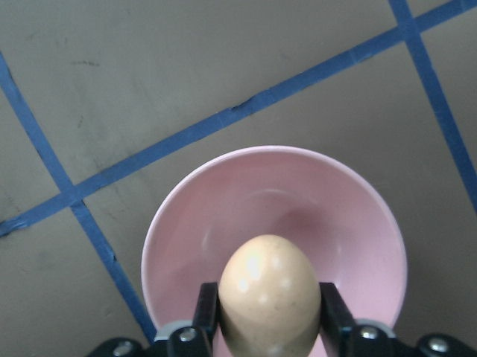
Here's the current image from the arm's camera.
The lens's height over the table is 22.1 cm.
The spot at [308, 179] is 3.2 cm above the table.
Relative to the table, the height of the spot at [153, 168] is 0.0 cm.
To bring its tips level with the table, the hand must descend 6.9 cm.
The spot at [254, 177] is 2.4 cm above the table.
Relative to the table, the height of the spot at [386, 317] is 5.1 cm.
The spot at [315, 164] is 4.7 cm above the table.
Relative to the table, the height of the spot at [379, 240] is 4.5 cm.
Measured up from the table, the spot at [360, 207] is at 4.2 cm.
